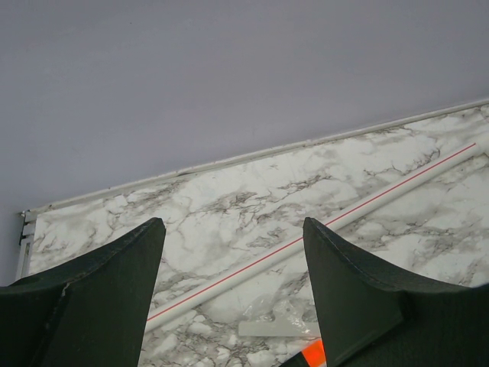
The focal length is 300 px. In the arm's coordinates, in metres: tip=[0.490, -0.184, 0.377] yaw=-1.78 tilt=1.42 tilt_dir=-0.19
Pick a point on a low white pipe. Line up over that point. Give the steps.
Low white pipe: at (254, 267)
Where the gripper would land: (264, 320)
Error right in the picture ≈ -0.014 m
Error up in the picture ≈ 0.077 m
Picture right, in the arm's axes = (cos(yaw), sin(yaw)) = (cos(-1.78), sin(-1.78)) = (-0.208, -0.978)
Picture up, in the arm's axes = (-sin(yaw), cos(yaw)) = (0.978, -0.208)
Move = error right * picture right + error up * picture up = -0.014 * (-0.208, -0.978) + 0.077 * (0.978, -0.208) = (0.078, -0.002) m
Goal = tip + move = (0.490, -0.184) + (0.078, -0.002) = (0.568, -0.186) m
Length of the move = sqrt(0.078^2 + (-0.002)^2) = 0.078 m
Lined up already (within 0.02 m)? 0.078 >= 0.02, so no
